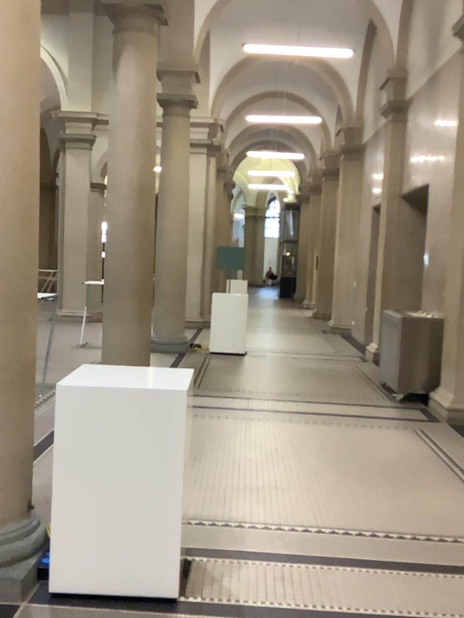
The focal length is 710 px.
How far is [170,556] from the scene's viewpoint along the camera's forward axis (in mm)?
3247

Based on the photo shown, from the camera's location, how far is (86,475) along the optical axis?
10.7 feet

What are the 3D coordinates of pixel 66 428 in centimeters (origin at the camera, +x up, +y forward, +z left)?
(-55, 326, 76)

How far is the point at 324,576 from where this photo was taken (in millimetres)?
3620

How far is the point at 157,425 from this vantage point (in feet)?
10.6

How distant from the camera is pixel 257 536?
161 inches

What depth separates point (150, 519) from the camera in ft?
10.7

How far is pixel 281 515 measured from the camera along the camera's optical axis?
14.5ft

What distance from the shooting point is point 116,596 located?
3263mm

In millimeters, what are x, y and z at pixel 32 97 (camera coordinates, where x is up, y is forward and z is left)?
(1008, 3353, 945)

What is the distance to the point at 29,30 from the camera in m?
3.29
